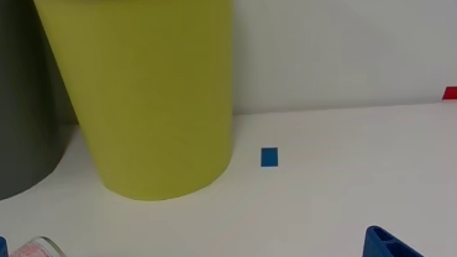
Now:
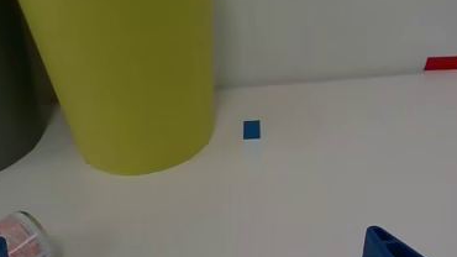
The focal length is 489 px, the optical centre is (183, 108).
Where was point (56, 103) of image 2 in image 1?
[76, 126]
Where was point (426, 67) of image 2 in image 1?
[445, 96]
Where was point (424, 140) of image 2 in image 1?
[442, 171]
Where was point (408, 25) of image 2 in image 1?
[426, 54]
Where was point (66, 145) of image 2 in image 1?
[85, 168]
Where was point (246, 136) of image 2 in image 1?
[263, 163]
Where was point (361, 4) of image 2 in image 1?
[379, 33]
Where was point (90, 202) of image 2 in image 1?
[109, 226]
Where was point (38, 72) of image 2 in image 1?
[59, 94]
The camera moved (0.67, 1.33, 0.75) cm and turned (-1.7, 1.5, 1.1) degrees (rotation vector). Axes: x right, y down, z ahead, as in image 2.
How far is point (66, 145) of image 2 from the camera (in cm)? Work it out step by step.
In image 1: (85, 168)
Lens distortion: small
Without the rotation = (85, 168) rotated by (1.7, -1.5, -1.1) degrees = (73, 156)
Shift in y = 156 − 145 = 11 px
Pixels from centre = 156 − 108 = 48 px
Depth = (focal length × move down − pixels from centre × move ahead) ÷ shift = (489 × 1.33 − 48 × 0.75) ÷ 11 = (650.37 − 36) ÷ 11 = 614.37 ÷ 11 = 55.9 cm
